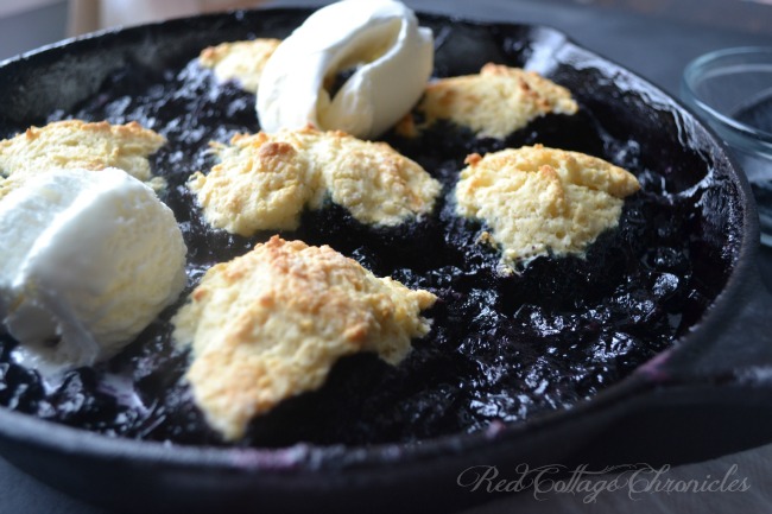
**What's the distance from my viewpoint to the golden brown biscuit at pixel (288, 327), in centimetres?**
28.3 centimetres.

